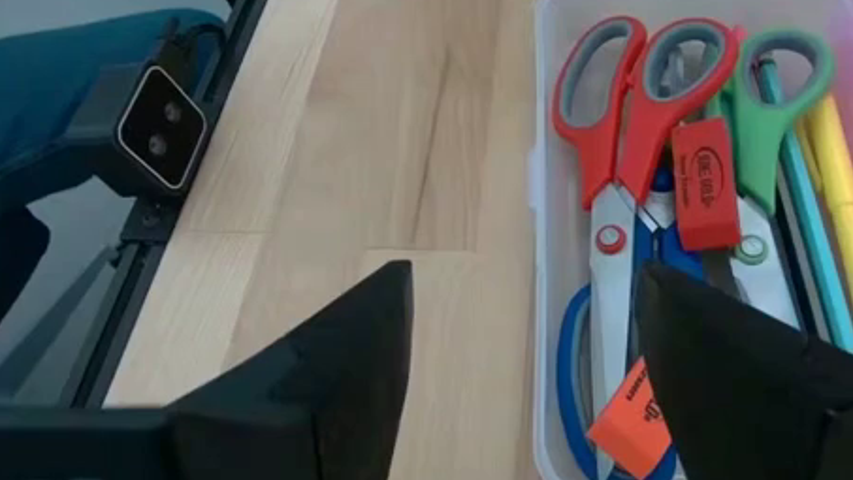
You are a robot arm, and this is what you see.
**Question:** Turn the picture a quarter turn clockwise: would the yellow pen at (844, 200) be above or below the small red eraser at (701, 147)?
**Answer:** below

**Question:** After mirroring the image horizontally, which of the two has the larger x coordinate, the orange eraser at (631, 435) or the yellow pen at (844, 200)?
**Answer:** the orange eraser

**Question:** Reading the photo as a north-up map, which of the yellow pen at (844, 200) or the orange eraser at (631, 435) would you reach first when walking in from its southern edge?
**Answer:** the orange eraser

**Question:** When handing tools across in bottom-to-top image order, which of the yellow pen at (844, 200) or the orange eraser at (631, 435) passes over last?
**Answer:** the yellow pen

